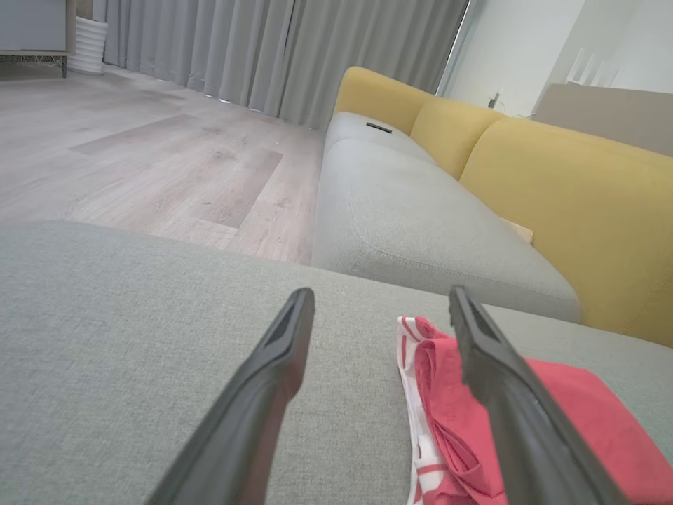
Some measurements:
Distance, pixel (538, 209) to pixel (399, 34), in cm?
It comes to 297 centimetres.
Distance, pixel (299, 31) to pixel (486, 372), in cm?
It comes to 380 centimetres.
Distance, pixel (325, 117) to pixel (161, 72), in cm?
It comes to 154 centimetres.
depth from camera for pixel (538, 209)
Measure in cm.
Depth: 98 centimetres.
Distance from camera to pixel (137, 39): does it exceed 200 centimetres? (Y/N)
Y
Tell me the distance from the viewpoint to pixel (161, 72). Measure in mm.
Close to 3390 millimetres.
